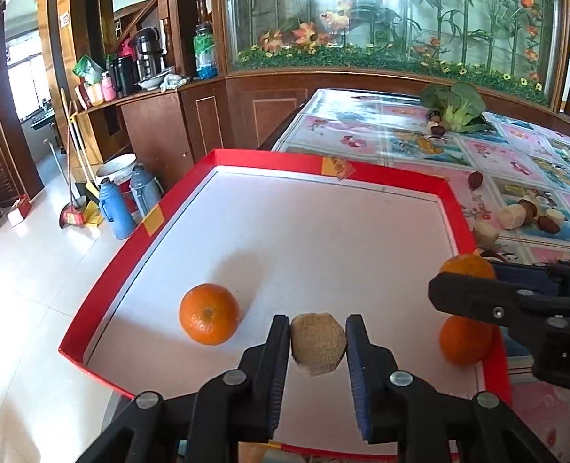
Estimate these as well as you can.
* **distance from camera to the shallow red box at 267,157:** 0.31 meters
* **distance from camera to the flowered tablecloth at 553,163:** 0.38 meters
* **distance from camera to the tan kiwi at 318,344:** 0.11 meters
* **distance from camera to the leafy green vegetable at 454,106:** 0.43 meters
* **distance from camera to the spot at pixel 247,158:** 0.31 meters
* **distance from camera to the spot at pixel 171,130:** 1.36 meters
